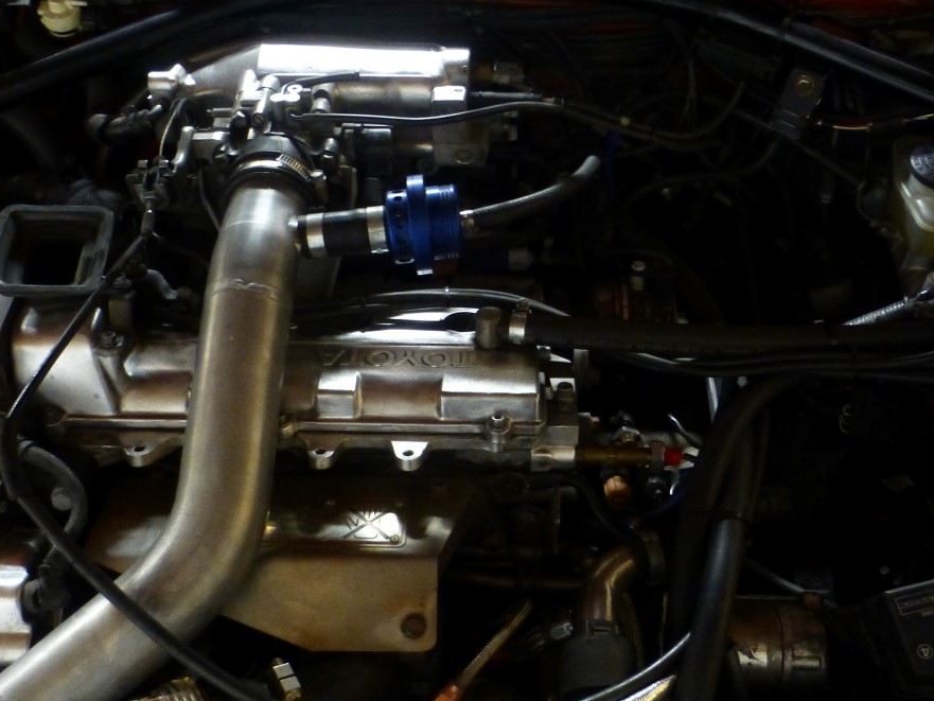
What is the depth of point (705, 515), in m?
0.71
